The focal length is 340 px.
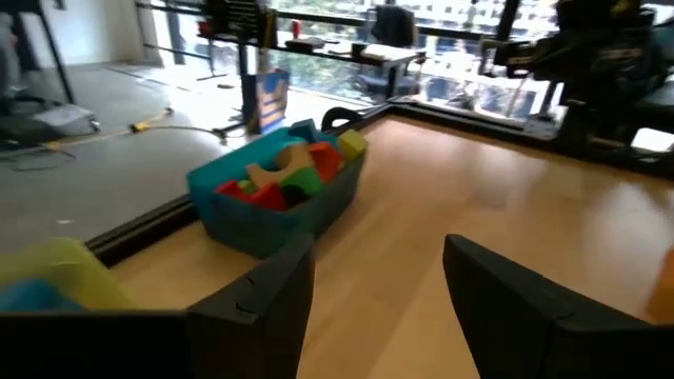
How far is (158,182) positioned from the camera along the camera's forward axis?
217.2 centimetres

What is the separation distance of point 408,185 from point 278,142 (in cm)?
18.9

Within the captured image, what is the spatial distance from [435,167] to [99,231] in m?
1.830

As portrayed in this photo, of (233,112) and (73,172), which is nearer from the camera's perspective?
(73,172)

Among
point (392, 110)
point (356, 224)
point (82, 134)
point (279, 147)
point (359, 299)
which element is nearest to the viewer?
point (359, 299)

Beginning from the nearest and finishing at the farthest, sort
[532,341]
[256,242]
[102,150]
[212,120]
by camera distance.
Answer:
[532,341] < [256,242] < [102,150] < [212,120]

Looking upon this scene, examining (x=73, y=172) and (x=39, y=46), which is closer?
(x=73, y=172)

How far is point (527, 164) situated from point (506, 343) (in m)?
0.594

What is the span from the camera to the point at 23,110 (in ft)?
8.899

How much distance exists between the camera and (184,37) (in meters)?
4.250

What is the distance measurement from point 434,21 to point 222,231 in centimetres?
349.2

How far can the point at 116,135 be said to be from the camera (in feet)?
9.014

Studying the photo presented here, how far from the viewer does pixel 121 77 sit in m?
4.192

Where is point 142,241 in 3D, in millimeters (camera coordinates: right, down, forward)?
(-193, 48, 331)

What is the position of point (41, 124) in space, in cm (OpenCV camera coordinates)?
(-221.7, -50.6, 250.4)

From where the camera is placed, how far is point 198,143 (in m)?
2.729

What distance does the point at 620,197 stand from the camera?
50.1 cm

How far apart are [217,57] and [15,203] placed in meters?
2.779

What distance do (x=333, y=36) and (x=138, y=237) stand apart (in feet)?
11.785

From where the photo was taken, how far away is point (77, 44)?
4.072 m

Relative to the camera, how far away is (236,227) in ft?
1.054

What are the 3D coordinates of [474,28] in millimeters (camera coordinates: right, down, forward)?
(1239, -1513, 3121)

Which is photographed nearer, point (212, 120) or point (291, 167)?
point (291, 167)
